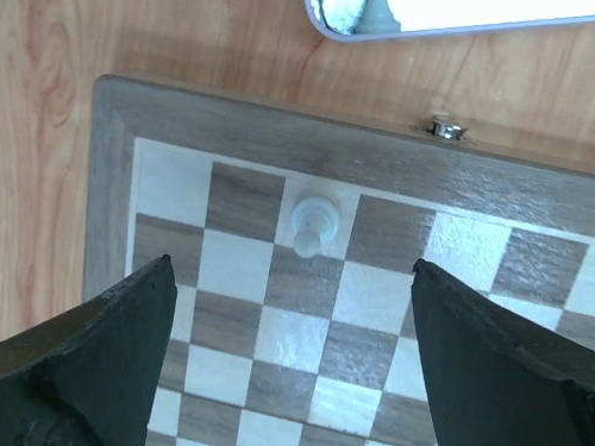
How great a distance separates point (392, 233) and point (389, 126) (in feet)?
0.143

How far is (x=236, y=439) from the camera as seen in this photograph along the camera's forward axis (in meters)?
0.260

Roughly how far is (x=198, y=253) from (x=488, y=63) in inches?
5.71

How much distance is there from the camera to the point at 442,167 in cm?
19.8

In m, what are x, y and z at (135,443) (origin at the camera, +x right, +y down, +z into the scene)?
(-0.035, 0.048, 0.113)

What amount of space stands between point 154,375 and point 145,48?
0.152 metres

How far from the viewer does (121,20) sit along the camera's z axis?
0.721ft

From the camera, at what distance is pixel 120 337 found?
10.1 cm

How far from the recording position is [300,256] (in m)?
0.219

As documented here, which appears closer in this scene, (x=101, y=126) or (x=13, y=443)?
(x=13, y=443)

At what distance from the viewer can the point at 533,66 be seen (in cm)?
20.3

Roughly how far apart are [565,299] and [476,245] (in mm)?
44

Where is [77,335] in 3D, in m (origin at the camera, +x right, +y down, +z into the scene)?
(-0.038, 0.019, 0.089)

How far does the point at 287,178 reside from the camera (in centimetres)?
20.9

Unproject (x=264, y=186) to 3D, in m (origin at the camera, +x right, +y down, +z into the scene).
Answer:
(-0.013, -0.015, 0.211)

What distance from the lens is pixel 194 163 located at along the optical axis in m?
0.212

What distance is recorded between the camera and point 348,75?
0.215 m

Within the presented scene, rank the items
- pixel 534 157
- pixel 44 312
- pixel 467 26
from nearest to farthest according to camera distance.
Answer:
pixel 467 26
pixel 534 157
pixel 44 312

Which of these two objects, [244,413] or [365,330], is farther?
[244,413]

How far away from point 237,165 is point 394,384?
0.398 ft

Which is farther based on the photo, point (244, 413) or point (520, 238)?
point (244, 413)

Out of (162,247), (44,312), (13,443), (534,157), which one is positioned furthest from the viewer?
(44,312)

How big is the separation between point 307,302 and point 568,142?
5.07 inches
